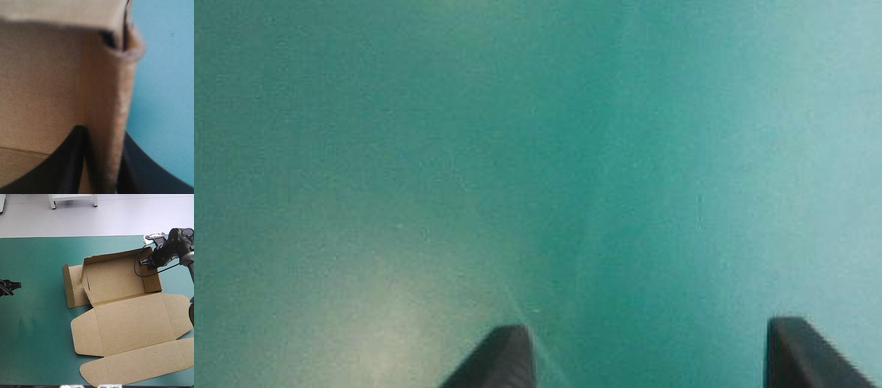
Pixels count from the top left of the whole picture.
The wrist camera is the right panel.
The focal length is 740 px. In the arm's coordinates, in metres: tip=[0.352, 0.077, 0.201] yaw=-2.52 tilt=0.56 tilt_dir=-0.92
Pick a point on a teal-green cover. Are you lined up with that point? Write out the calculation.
Teal-green cover: pixel (841, 84)
Going straight down, the gripper lands at: (656, 349)
Error right in the picture ≈ 0.066 m
Error up in the picture ≈ 0.088 m
Picture right, in the arm's axes = (cos(yaw), sin(yaw)) = (cos(-2.52), sin(-2.52)) = (-0.813, -0.582)
Picture up, in the arm's axes = (-sin(yaw), cos(yaw)) = (0.582, -0.813)
Move = error right * picture right + error up * picture up = 0.066 * (-0.813, -0.582) + 0.088 * (0.582, -0.813) = (-0.002, -0.110) m
Target = tip + move = (0.352, 0.077) + (-0.002, -0.110) = (0.350, -0.033) m
Length of the move = sqrt((-0.002)^2 + (-0.110)^2) = 0.110 m
Lined up (within 0.02 m)? 0.110 >= 0.02, so no
